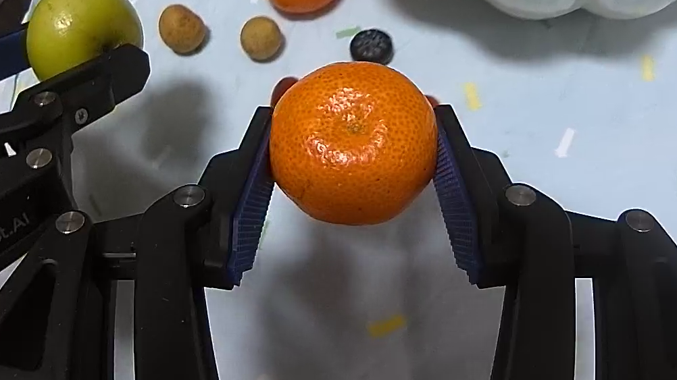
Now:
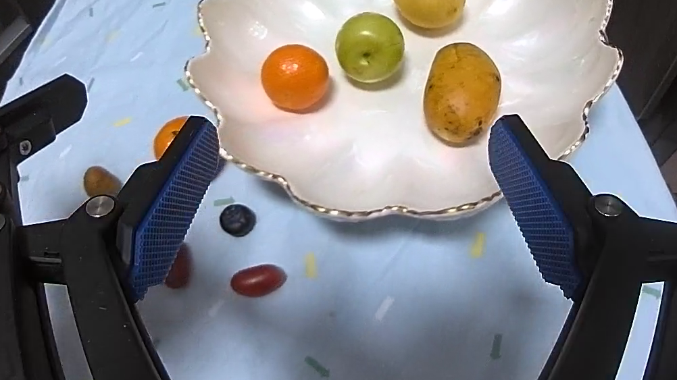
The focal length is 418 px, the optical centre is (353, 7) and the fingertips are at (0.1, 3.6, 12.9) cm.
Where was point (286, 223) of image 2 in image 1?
[435, 50]
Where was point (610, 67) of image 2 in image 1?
out of view
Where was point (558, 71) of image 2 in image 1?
out of view
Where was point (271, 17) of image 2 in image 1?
out of view
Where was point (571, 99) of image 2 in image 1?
out of view
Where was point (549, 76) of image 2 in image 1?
out of view
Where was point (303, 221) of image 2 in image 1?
[455, 46]
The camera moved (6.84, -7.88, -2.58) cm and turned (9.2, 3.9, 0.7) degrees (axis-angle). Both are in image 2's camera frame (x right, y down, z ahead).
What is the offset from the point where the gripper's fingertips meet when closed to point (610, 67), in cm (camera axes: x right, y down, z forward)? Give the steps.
Match in image 1: out of view, so can't triangulate
Estimated depth ≈ 20.2 cm
Right of the camera ≈ 14.5 cm
Down from the camera ≈ 3.4 cm
From the fingertips = (right, down, depth) - fingertips = (14.5, 3.4, 20.2) - (0.1, 3.6, 12.9) = (14.4, -0.2, 7.3) cm
Between the fingers? no
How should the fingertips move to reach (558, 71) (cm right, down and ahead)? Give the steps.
Match in image 1: out of view, so can't triangulate
Estimated depth ≈ 25.6 cm
Right of the camera ≈ 13.9 cm
Down from the camera ≈ 4.4 cm
From the fingertips = (right, down, depth) - fingertips = (13.9, 4.4, 25.6) - (0.1, 3.6, 12.9) = (13.8, 0.8, 12.7) cm
Between the fingers? no
